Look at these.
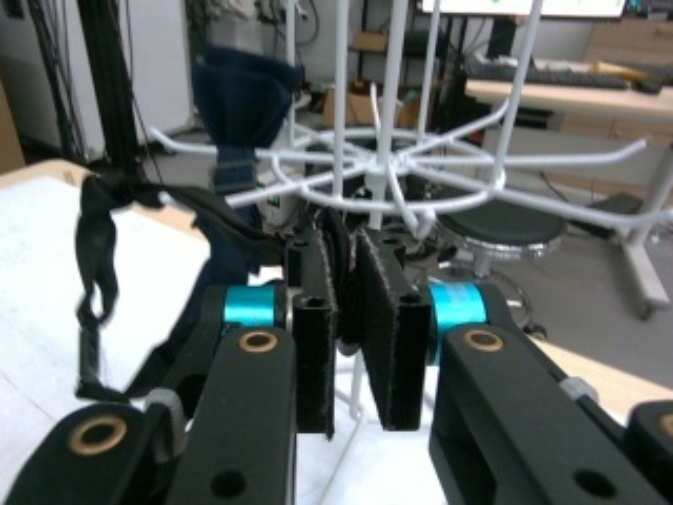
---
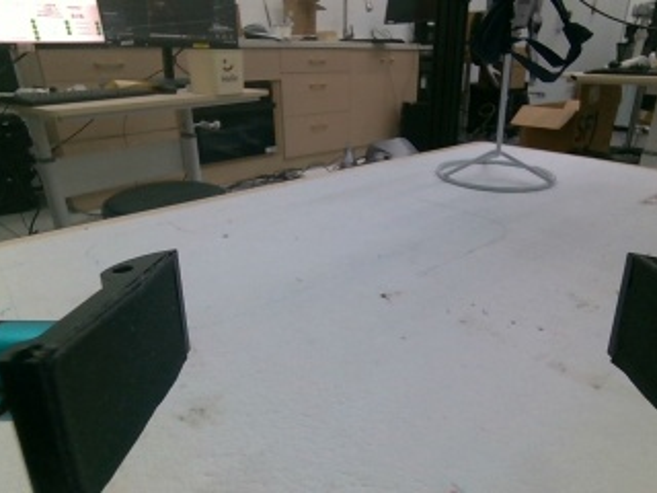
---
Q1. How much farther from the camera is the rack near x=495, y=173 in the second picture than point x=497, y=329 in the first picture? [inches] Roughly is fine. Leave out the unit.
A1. 18

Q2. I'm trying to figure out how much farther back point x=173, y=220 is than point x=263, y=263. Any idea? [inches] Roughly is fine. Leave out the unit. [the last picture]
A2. 3

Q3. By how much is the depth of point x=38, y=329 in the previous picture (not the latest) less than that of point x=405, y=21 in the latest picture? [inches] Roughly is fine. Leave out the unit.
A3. 104

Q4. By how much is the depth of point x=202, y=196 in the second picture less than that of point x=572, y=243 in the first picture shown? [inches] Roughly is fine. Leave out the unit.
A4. 27

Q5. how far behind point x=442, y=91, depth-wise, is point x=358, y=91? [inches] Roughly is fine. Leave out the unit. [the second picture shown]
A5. 39

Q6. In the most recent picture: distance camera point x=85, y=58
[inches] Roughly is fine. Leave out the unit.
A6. 86

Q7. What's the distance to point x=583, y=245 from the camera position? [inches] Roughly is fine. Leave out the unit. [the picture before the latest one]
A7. 74

